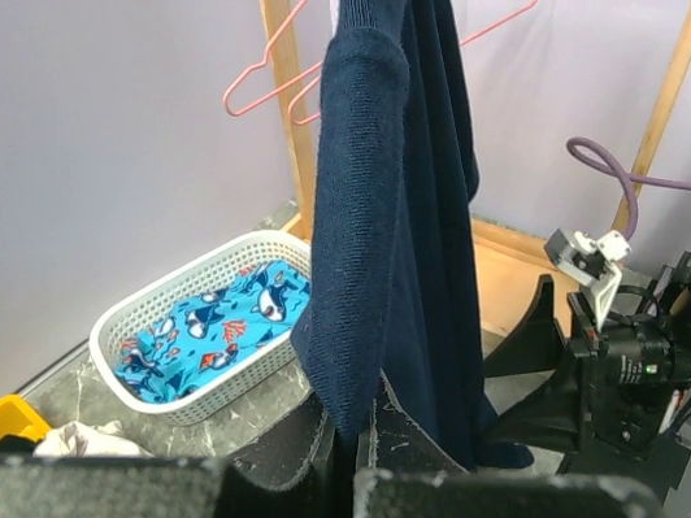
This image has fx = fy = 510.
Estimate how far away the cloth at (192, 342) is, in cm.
75.5
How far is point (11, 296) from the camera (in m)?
0.72
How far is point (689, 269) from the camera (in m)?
0.44
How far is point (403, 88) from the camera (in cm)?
10.9
